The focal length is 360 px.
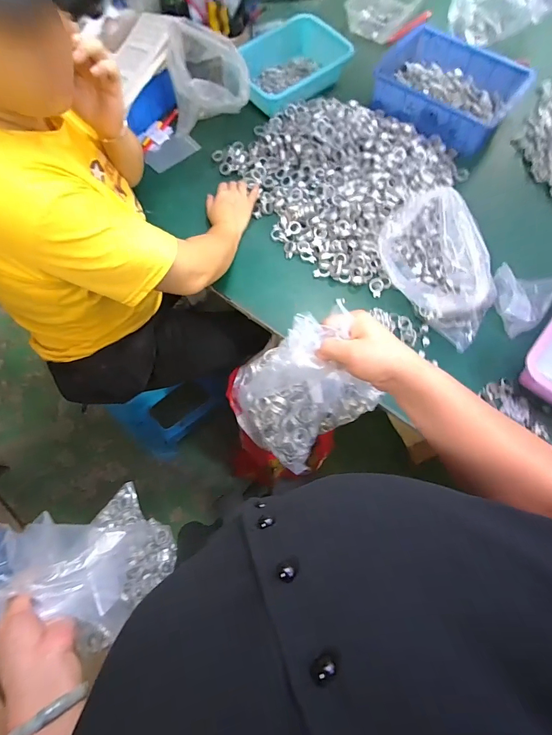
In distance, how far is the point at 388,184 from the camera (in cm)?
72.1

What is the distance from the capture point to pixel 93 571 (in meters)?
0.437

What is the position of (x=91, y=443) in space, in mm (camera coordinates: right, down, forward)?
(-707, 292, 1318)

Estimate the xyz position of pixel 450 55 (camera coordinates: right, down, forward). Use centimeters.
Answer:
(41.9, -75.6, 89.9)

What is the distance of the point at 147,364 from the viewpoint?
77.9 centimetres

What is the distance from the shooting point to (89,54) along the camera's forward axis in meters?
0.470

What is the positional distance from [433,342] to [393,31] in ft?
2.950

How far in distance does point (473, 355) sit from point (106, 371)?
2.316ft

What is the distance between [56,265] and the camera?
47.1 centimetres

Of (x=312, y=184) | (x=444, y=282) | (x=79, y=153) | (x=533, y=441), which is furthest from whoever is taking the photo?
(x=312, y=184)

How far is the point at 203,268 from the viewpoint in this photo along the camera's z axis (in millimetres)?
583

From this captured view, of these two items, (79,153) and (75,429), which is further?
(75,429)

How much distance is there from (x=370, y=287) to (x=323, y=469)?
796mm

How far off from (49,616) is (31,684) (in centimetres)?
9.2

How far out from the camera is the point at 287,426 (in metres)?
0.480

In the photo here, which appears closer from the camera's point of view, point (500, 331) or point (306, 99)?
point (500, 331)

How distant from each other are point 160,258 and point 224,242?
15.9 cm

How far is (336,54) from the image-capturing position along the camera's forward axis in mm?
891

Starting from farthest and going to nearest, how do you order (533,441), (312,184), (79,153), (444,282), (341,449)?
(341,449) > (312,184) > (444,282) > (79,153) > (533,441)

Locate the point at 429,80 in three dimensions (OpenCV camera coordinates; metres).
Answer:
(0.355, -0.669, 0.860)

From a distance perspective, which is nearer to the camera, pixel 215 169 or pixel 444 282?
pixel 444 282

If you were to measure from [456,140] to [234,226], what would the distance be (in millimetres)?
534

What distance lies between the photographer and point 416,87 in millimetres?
857
